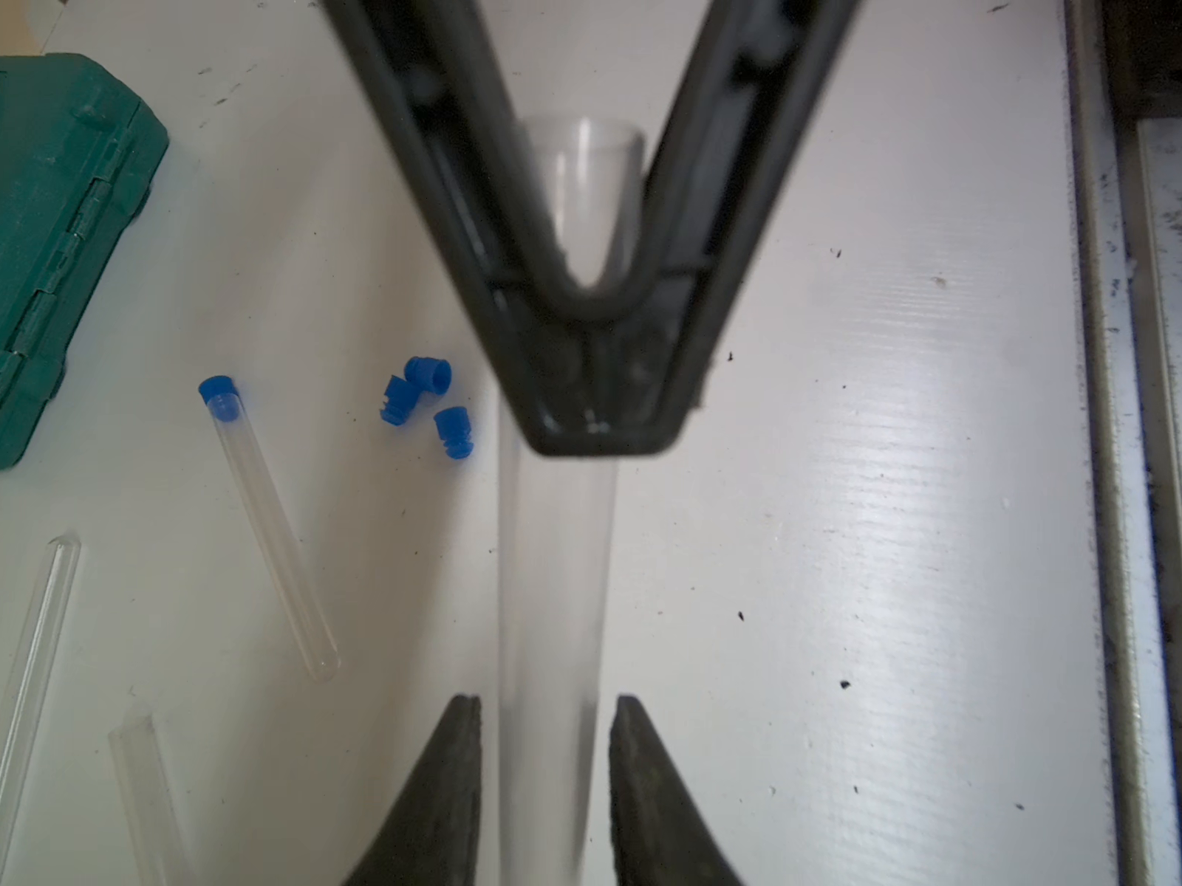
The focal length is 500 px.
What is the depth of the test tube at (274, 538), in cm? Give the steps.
True size ≈ 16.2 cm
Opposite edges: (212, 377), (329, 679)
Size in pixels = √((329 - 212)² + (679 - 377)²) = 324 px
Depth = focal length × true size / size in pixels = 500 × 16.2 / 324 = 25.0 cm
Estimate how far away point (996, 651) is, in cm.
17.4
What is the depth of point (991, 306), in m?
0.205
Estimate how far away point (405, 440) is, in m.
0.245
